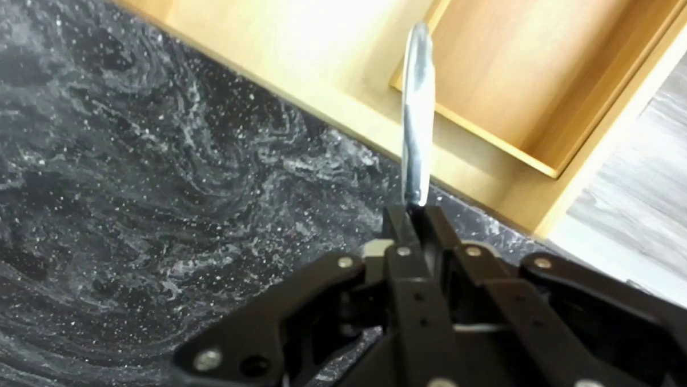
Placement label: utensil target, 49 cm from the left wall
distance from camera to the surface at <404, 212>? Approximately 0.161 meters.
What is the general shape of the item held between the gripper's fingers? Long and narrow, with a rounded end
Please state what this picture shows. A black robotic gripper holds a shiny metal utensil above a dark, marbled surface and an open wooden compartment.
The open drawer at <315, 38> is how far from the camera? Roughly 0.373 meters from the viewpoint.
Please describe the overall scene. The view looks down past a black gripper with visible screws, which grasps a slender silver item. A dark surface with pale swirls and speckles occupies the left side, while light wooden compartments appear at the upper right. A pale grey, wood-patterned surface is visible at the far right edge.
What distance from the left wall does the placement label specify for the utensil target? The label specifies a distance of 49 cm from the left wall.
